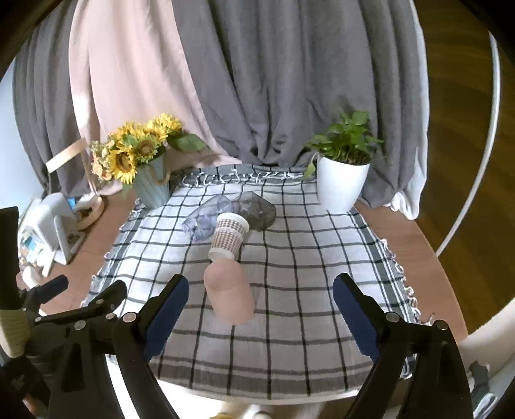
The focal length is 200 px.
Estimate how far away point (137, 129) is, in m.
0.406
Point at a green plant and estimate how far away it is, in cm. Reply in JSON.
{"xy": [344, 139], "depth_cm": 41.0}
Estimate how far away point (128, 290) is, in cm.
34.0
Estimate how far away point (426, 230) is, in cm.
42.2
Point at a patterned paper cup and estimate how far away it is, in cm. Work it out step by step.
Position in the image: (231, 230)
Edges: (214, 235), (242, 241)
Size in pixels = sqrt((242 - 214)^2 + (241 - 235)^2) = 29 px
Real size: about 5.8 cm
Distance from the camera = focal length * real size / size in pixels = 200 * 5.8 / 29 = 40.0 cm
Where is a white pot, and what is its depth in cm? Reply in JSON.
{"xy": [340, 182], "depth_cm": 44.0}
